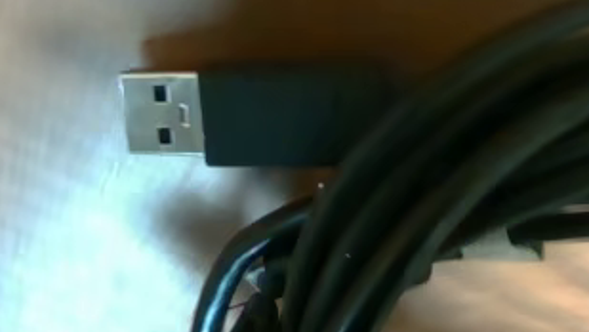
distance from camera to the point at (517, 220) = 8.4 cm
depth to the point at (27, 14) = 8.7 cm
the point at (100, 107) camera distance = 9.4 cm
